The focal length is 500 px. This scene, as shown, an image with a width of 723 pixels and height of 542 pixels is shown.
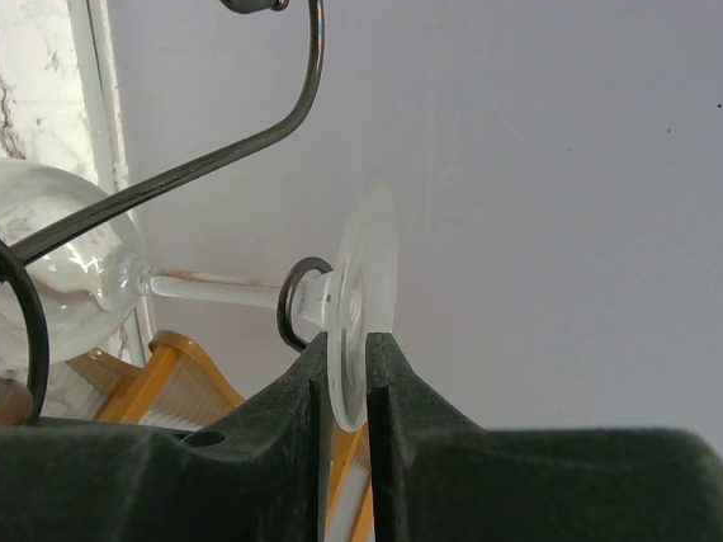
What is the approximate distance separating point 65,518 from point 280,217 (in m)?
0.438

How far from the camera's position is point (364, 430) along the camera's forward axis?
353mm

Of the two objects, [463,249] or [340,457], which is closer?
[340,457]

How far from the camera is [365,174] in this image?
0.419m

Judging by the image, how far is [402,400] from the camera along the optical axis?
90 millimetres

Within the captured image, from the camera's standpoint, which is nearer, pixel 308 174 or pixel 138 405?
pixel 138 405

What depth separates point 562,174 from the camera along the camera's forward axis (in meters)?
0.365

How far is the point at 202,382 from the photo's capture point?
14.65 inches

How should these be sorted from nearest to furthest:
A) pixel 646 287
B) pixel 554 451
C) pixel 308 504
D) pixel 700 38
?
pixel 554 451 → pixel 308 504 → pixel 700 38 → pixel 646 287

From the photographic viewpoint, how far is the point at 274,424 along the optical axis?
7.9 centimetres

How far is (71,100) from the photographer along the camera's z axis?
0.432m

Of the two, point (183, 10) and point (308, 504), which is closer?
point (308, 504)

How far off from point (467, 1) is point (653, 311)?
26.7 cm

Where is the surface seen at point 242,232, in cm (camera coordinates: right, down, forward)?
(-11.3, -3.6, 48.0)

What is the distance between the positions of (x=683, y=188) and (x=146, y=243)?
1.593 ft

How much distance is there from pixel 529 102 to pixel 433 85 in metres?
0.073

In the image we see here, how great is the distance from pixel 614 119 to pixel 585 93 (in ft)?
0.090

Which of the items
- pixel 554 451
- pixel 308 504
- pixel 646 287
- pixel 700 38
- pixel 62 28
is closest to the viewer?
pixel 554 451

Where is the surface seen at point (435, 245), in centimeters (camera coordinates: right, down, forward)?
(6.2, -2.1, 41.7)

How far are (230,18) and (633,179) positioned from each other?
344 millimetres

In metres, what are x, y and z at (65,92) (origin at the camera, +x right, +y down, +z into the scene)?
(-0.251, -0.151, 0.426)

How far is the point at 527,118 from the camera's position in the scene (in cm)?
36.2

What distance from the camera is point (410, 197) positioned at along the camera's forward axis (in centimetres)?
41.2
